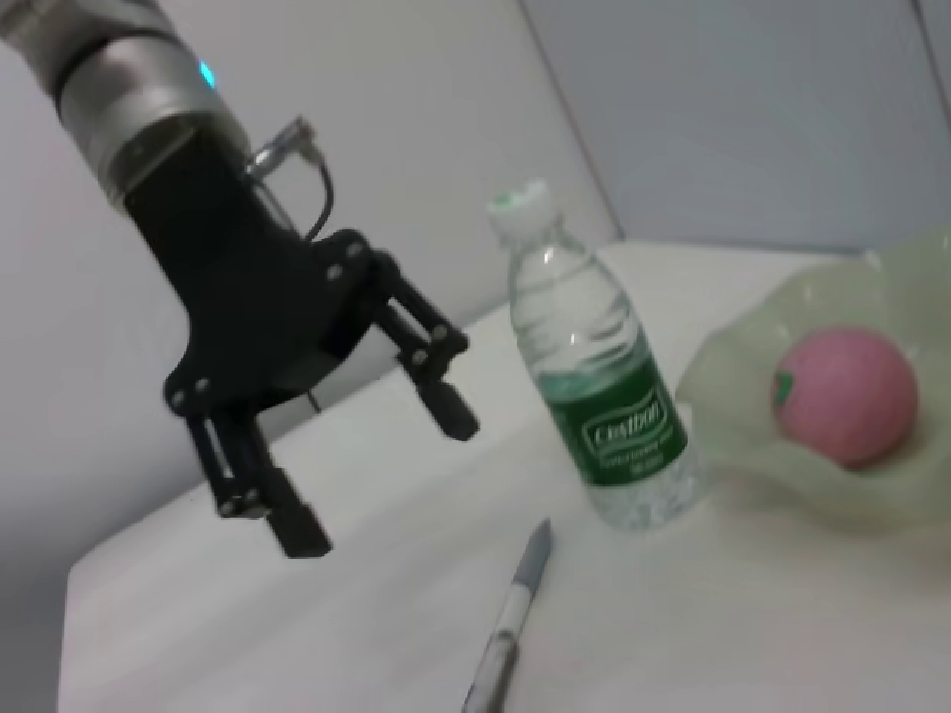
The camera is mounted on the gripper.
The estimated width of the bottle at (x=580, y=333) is 5.7 cm.
